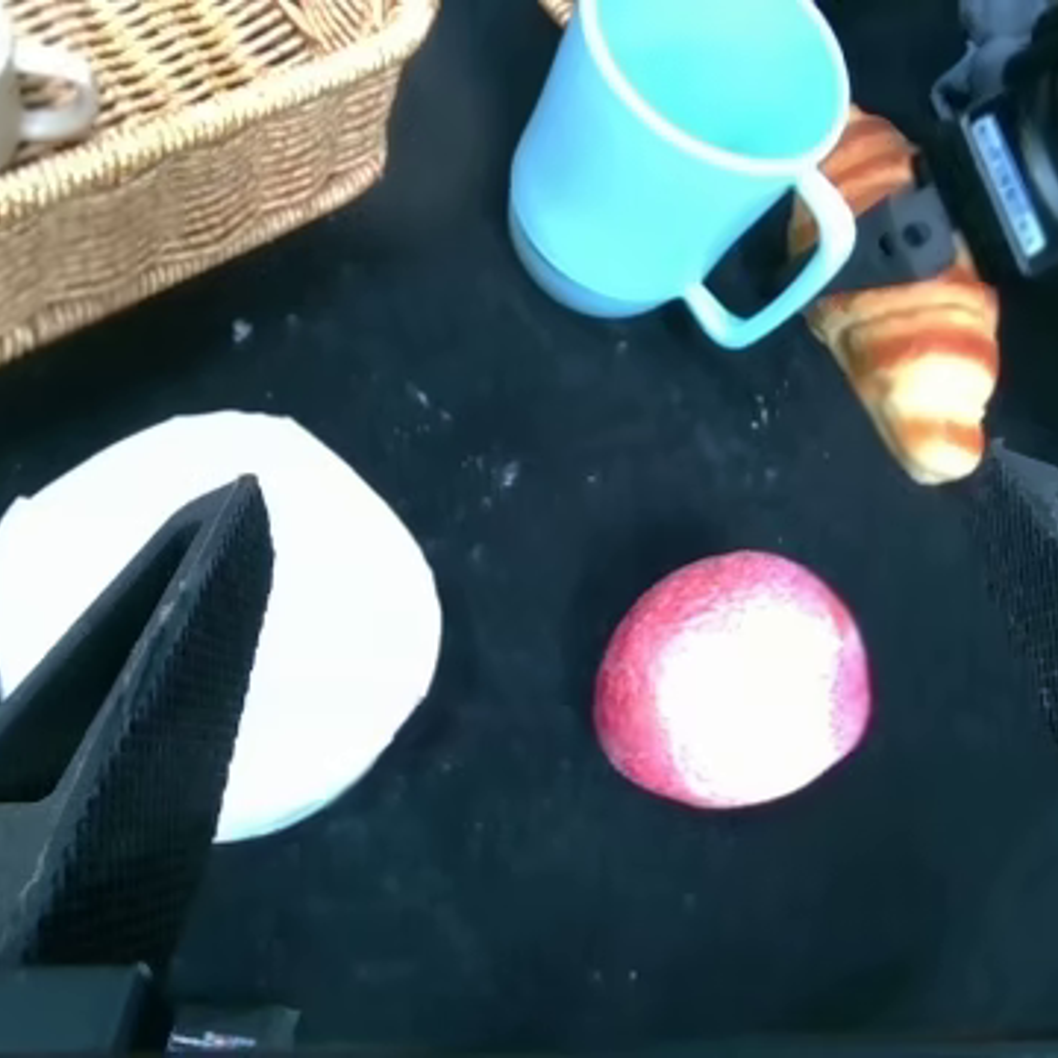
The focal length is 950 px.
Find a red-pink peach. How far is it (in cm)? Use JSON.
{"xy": [733, 683], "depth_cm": 23.3}
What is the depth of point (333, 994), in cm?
23.3
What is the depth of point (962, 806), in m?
0.308
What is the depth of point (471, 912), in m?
0.250
